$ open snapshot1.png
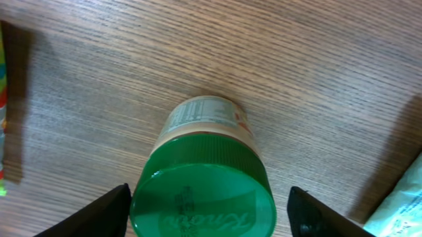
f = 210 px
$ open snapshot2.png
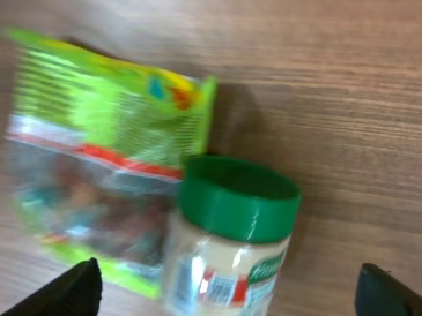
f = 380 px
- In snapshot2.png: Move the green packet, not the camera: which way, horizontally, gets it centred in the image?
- Right
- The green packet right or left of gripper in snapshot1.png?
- Right
